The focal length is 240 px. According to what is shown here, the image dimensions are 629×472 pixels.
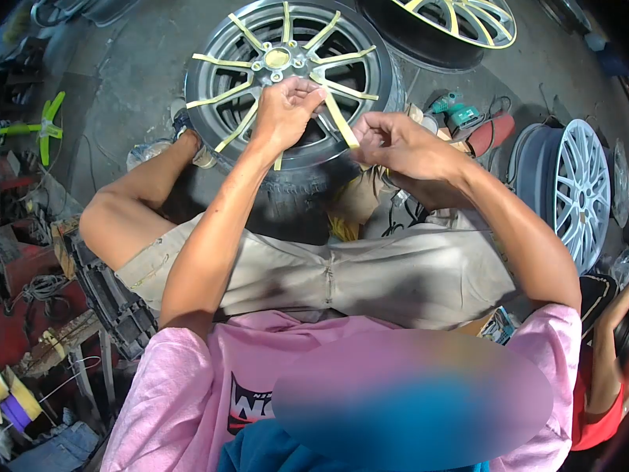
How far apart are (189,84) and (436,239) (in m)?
0.57

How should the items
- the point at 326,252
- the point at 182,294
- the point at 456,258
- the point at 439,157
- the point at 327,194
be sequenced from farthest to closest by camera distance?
the point at 327,194
the point at 326,252
the point at 456,258
the point at 182,294
the point at 439,157

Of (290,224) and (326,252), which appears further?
(290,224)

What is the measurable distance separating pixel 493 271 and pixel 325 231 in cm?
50.1

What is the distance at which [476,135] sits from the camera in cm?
59.0

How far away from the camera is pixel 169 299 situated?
24.6 centimetres

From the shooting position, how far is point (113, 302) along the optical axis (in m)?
0.52

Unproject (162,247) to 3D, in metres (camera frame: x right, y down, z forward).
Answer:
(-0.233, 0.015, 0.319)

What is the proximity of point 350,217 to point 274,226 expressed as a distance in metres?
0.23

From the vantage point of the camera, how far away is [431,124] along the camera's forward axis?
1.834ft

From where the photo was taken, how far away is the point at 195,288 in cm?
25.2

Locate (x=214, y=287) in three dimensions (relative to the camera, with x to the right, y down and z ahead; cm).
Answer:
(-12.2, 6.3, 27.4)

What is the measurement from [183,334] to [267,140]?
0.23m

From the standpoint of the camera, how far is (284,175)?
1.774 feet

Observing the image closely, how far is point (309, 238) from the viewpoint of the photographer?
28.43 inches

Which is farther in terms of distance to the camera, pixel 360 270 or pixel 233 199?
pixel 360 270

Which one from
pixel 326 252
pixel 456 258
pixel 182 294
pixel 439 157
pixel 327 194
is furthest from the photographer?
pixel 327 194

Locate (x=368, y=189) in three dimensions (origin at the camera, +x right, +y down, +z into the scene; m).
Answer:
(0.149, -0.129, 0.647)

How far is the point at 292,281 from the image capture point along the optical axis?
342 mm

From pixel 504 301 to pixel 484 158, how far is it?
22.63 inches

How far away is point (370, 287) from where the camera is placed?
316mm

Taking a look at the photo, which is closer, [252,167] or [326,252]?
[252,167]

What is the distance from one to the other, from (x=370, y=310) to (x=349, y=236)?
0.38 m
